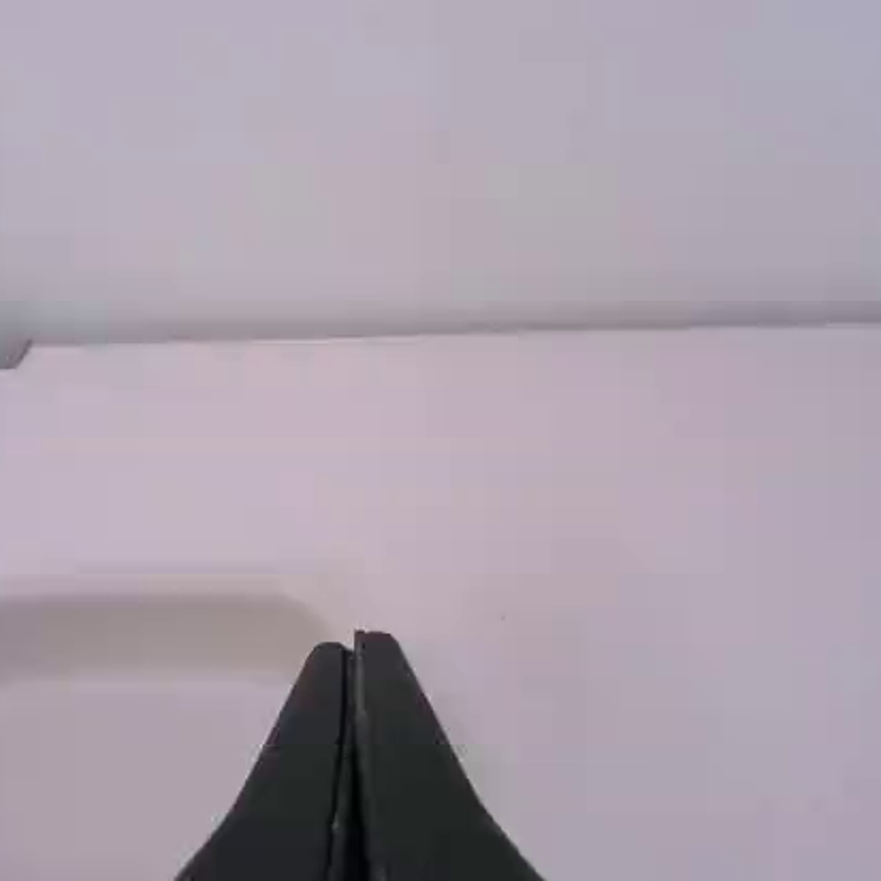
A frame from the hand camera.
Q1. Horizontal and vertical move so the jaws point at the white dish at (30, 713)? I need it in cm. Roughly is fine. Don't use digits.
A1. left by twelve centimetres, then down by eighteen centimetres

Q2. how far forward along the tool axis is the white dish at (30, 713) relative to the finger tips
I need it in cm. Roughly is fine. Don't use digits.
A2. sixteen centimetres

